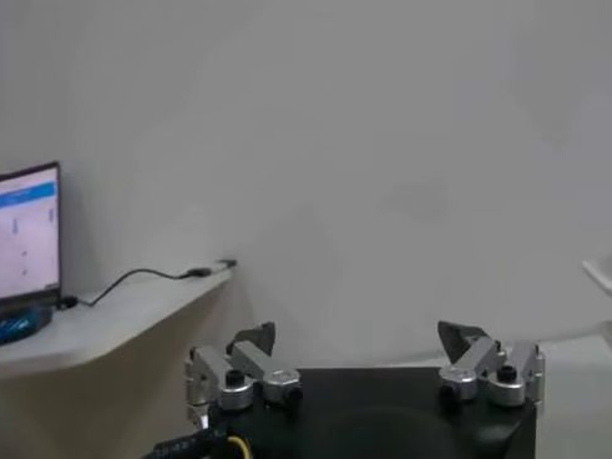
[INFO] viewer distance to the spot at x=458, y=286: 63.5 centimetres.
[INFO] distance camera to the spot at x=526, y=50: 56.6 centimetres.
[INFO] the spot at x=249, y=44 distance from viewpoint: 65.9 centimetres.
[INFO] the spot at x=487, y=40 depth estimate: 57.7 centimetres.
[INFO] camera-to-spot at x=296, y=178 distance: 67.1 centimetres.
